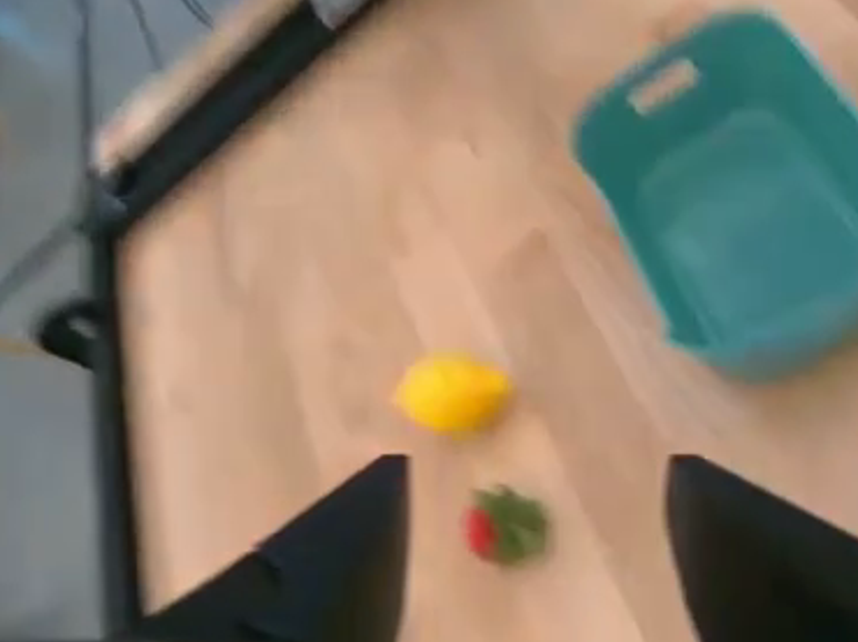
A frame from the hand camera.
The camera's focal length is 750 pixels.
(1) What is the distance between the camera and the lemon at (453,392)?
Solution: about 37.5 cm
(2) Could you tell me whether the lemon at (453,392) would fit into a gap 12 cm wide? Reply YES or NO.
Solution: YES
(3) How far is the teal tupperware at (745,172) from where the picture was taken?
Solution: about 36.2 cm
